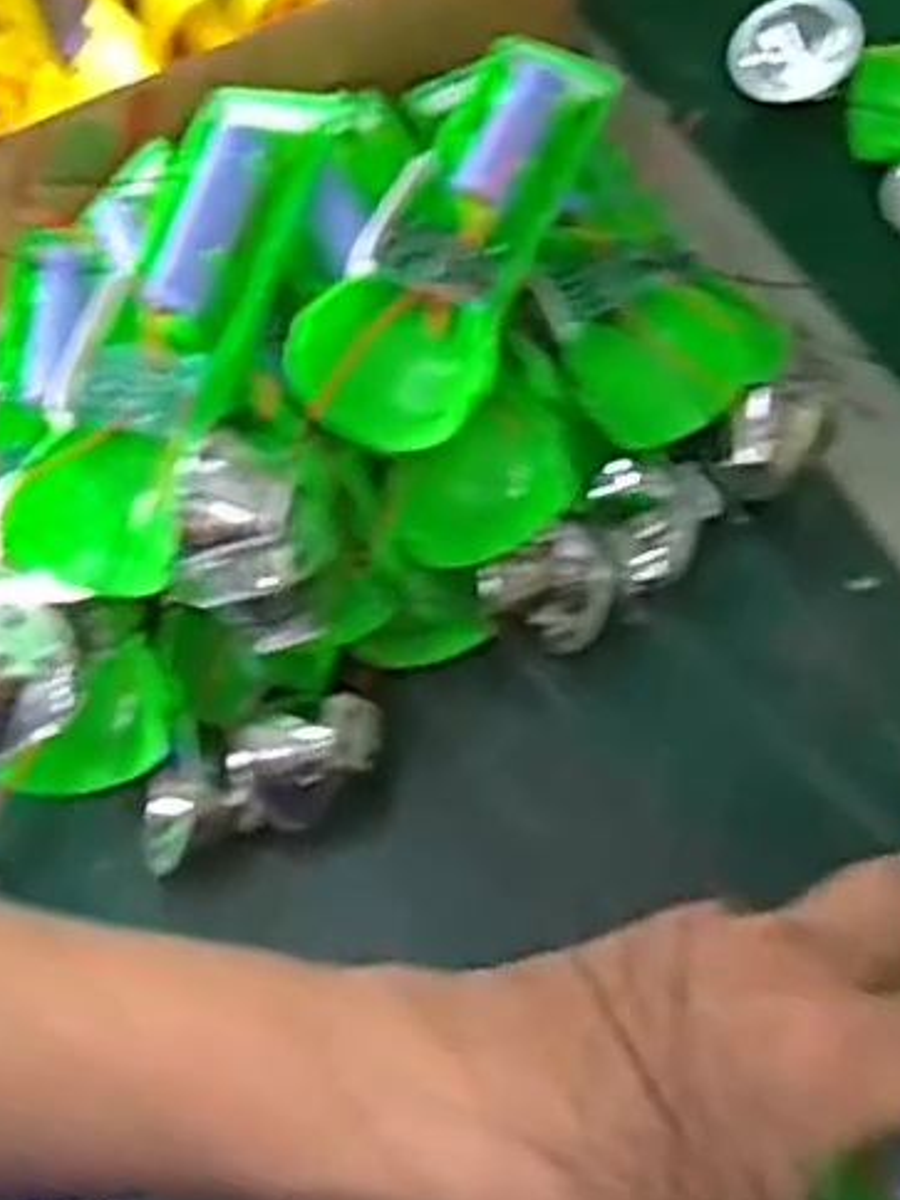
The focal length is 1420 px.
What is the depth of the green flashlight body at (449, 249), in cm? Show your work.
Edge pixels: (600, 65), (333, 437)
Real size ≈ 13.4 cm
Apparent size = √((600 − 333)² + (437 − 65)²) = 458 px
Distance from the camera = focal length × real size ÷ apparent size = 1420 × 13.4 ÷ 458 = 41.5 cm
